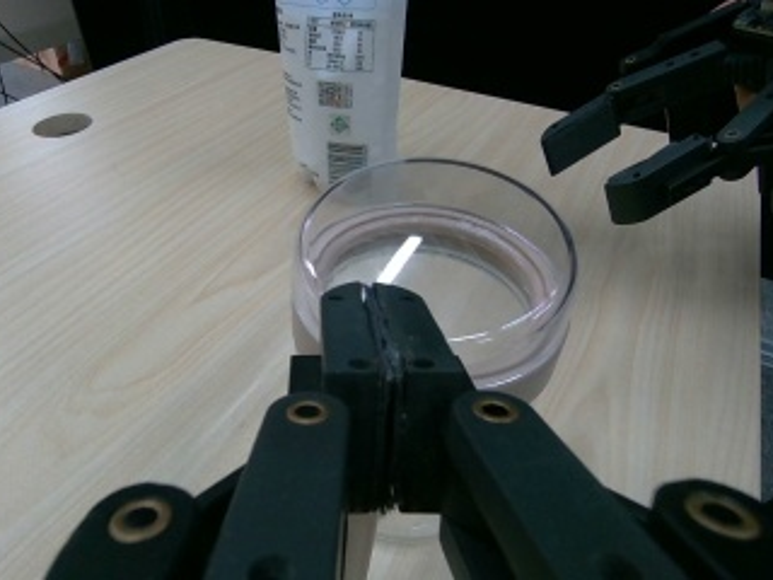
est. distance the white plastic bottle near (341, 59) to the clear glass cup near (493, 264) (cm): 17
